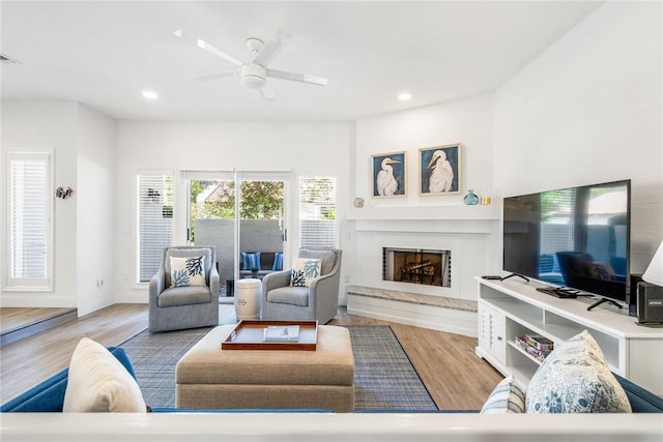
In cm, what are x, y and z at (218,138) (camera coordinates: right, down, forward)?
(-171, -125, 475)

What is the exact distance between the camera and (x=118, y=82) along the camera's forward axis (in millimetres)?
3389

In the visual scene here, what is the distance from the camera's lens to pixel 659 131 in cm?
179

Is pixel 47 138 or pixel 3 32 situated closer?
pixel 3 32

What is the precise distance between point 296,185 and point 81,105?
2.94 meters

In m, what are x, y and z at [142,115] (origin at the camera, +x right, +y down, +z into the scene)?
(-2.69, -1.50, 4.48)

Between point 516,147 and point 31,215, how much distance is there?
5712mm

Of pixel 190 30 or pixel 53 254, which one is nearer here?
pixel 190 30

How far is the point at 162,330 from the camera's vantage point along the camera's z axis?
343 centimetres

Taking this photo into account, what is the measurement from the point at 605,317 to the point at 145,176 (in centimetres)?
538

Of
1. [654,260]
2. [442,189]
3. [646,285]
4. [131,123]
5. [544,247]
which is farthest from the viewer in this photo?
[131,123]

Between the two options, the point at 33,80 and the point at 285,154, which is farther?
the point at 285,154

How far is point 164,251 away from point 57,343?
1.35 m

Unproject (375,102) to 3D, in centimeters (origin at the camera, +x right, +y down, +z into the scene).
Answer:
(55, -146, 389)

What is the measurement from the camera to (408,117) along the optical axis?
4.15 metres

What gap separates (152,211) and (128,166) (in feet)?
2.53

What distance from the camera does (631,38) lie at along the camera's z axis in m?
1.95

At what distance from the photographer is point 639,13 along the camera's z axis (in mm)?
1893

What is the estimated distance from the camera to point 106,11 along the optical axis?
2229 millimetres

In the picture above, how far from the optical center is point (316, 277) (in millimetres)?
3766

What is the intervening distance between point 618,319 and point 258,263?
167 inches

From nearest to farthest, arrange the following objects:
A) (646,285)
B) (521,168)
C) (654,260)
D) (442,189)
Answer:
1. (654,260)
2. (646,285)
3. (521,168)
4. (442,189)

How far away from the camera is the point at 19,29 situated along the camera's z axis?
8.05 ft
